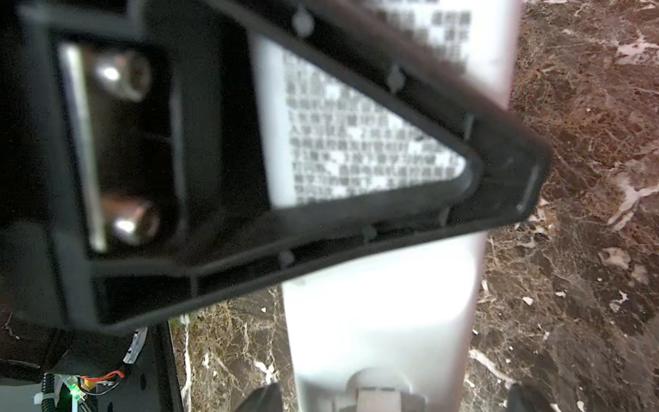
1. Is the spot at <632, 62> less than 53 cm from the camera?
Yes.
2. In this photo, does the spot at <249, 392> lie less than 10 cm from the point the shot was taken from?
No.
3. Would you say the spot at <530, 209> lies more than 10 cm from where the camera is?
No.
